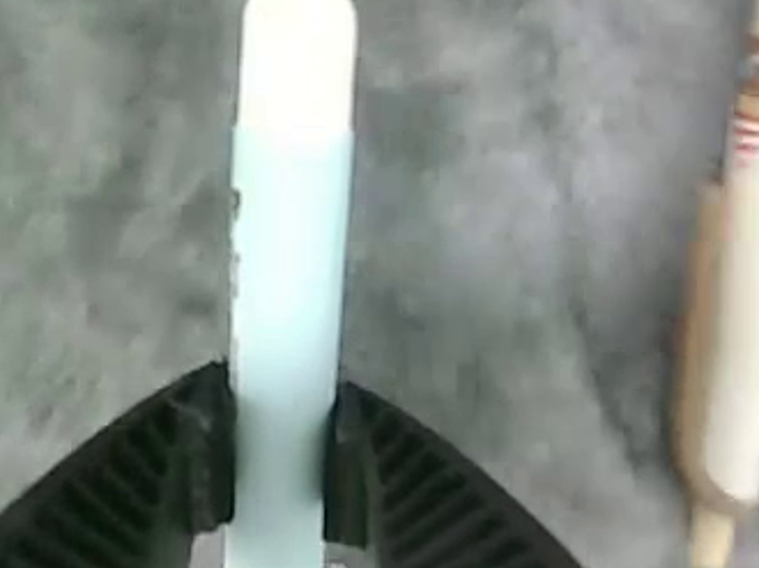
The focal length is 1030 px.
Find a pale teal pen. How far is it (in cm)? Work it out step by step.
Pixel: (295, 93)
Edge pixels: (232, 380), (337, 383)
Size in the image = sqrt((337 - 232)**2 + (383 - 380)**2) = 105 px
True size ~ 1.2 cm
Distance = focal length * true size / size in the image = 1030 * 1.2 / 105 = 11.8 cm
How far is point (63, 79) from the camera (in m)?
0.126
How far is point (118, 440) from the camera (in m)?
0.111
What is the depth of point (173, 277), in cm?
13.6
